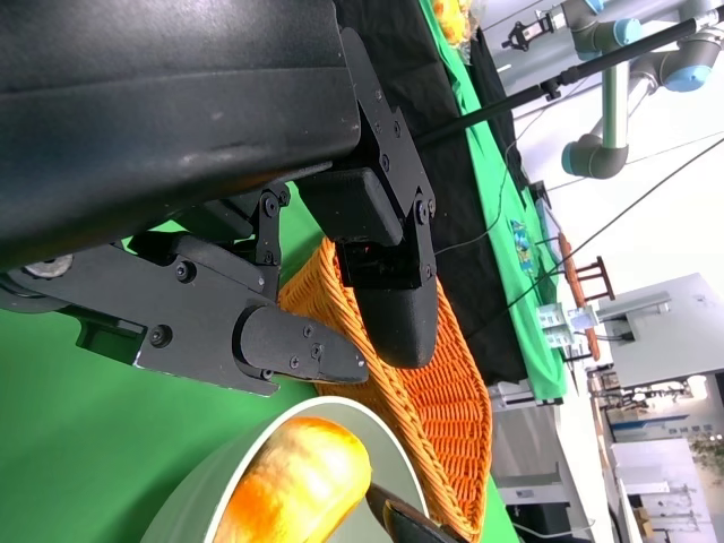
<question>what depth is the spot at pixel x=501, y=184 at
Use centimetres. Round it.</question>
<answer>About 104cm.</answer>
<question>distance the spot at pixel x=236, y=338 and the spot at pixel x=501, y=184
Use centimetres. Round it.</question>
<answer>I get 101cm.</answer>
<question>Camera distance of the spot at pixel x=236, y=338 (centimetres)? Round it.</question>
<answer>11cm or so.</answer>
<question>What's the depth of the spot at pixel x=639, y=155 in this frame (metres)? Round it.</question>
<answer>1.84m.</answer>
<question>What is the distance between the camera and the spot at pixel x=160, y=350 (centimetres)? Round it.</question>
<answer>I'd estimate 9cm.</answer>
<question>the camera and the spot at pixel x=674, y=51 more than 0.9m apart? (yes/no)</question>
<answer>Yes</answer>
